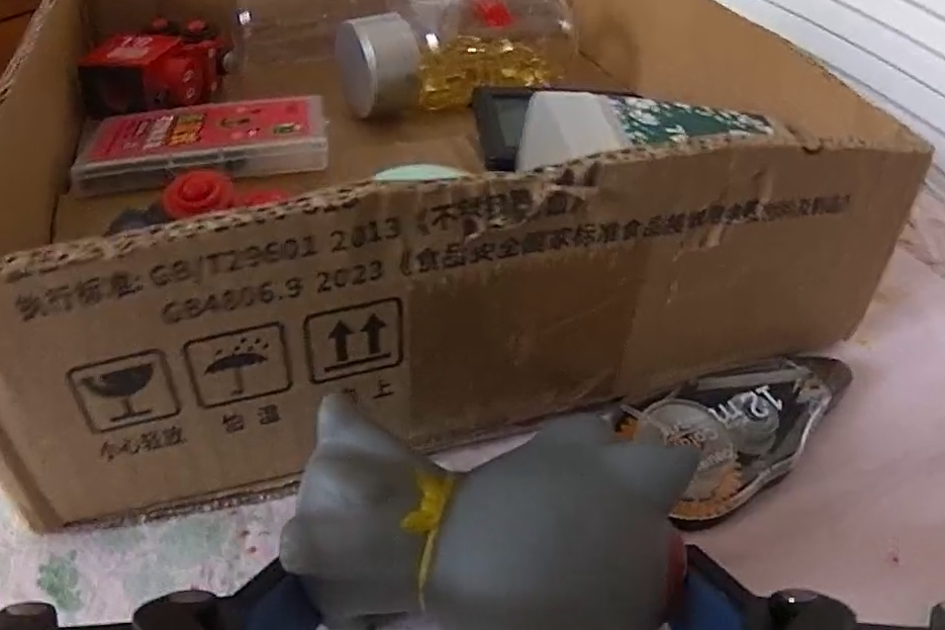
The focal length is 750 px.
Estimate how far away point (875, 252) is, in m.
0.196
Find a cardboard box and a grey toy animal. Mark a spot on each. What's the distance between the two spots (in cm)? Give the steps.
Cardboard box: pixel (160, 369), depth: about 13.4 cm
Grey toy animal: pixel (547, 556), depth: about 12.0 cm
Difference across the image: about 7.9 cm
Depth difference = 13.4 - 12.0 = 1.4 cm
Total distance = sqrt(difference across the image^2 + depth difference^2) = sqrt(7.9^2 + 1.4^2) = 8.0 cm
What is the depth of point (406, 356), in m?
0.158
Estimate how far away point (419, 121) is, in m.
0.277
